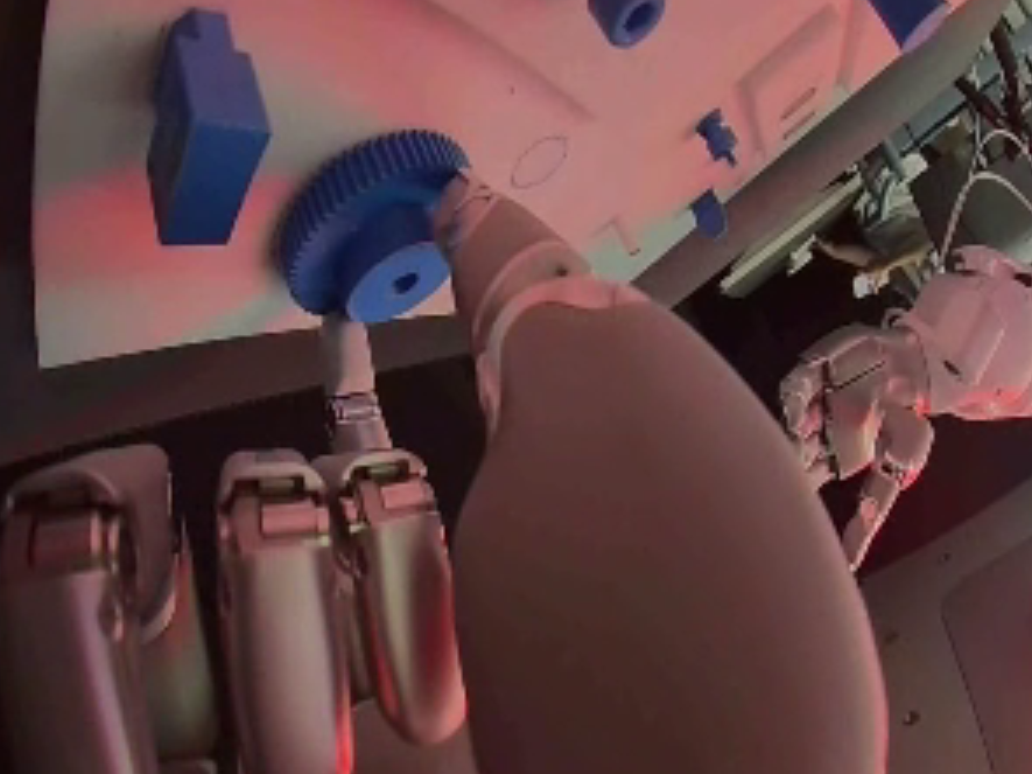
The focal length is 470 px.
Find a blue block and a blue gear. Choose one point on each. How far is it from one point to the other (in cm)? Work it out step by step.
Blue block: at (211, 124), depth ~ 5.4 cm
Blue gear: at (358, 239), depth ~ 11.9 cm
Gap across the image ~ 0.7 cm
Depth gap = 11.9 - 5.4 = 6.5 cm
Straight-line distance = sqrt(gap across the image**2 + depth gap**2) = sqrt(0.7**2 + 6.5**2) = 6.5 cm
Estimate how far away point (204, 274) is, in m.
0.117
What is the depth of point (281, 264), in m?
0.133
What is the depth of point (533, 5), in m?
0.082
